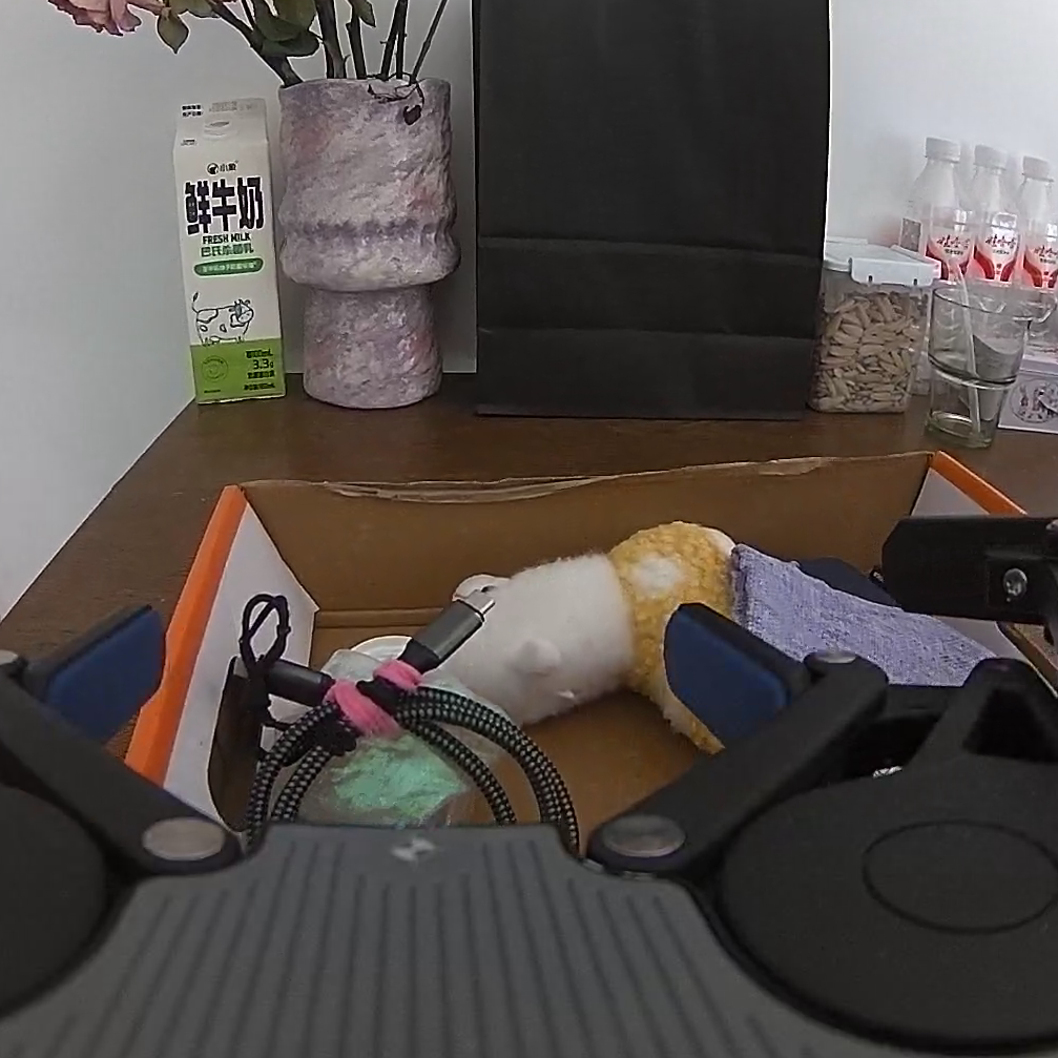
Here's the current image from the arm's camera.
Question: Does the right half of the photo contain more or less of the jar at pixel (874, 293) than the left half?
Answer: more

Question: Does the right side of the frame lie nearer to the jar at pixel (874, 293) than the left side does?
Answer: yes

